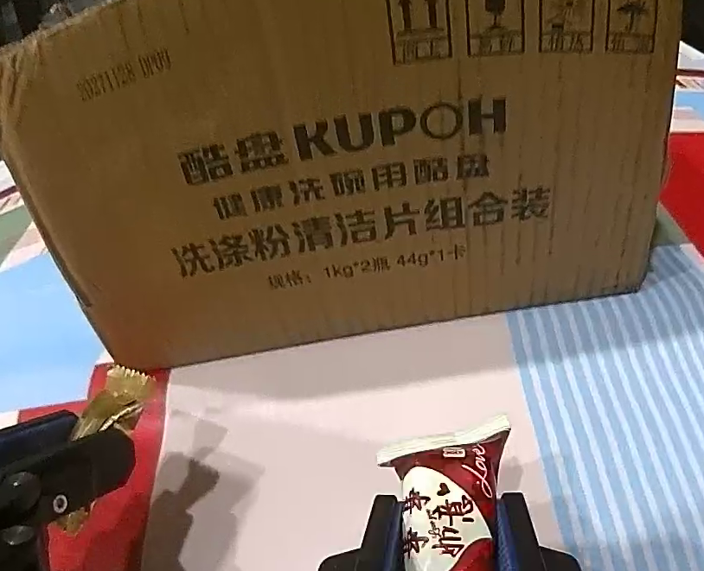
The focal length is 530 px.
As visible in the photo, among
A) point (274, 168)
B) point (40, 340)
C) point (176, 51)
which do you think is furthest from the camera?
point (40, 340)

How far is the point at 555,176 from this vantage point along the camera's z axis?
0.168 meters

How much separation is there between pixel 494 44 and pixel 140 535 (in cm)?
20.0

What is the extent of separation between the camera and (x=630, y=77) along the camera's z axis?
0.470 ft

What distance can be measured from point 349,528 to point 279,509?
26mm

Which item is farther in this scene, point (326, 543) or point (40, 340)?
point (40, 340)

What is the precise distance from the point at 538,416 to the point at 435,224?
76mm

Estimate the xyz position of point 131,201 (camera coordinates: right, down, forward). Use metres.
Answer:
(-0.076, -0.030, 0.170)

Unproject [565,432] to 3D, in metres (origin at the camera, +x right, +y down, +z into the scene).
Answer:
(0.073, 0.050, 0.167)

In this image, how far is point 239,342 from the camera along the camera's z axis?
21.5 cm

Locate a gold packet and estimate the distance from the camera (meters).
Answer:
(118, 402), 0.157 meters

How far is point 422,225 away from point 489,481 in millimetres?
98

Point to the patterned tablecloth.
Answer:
(699, 376)

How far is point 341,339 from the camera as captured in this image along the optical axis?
218 millimetres

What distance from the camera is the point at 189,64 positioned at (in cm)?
14.3

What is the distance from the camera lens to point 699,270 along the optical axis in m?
0.211

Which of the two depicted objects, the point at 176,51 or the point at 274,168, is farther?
the point at 274,168

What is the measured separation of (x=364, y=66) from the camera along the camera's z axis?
0.145m

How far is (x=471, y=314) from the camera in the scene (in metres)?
0.209

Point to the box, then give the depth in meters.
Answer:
(352,142), 0.161 meters
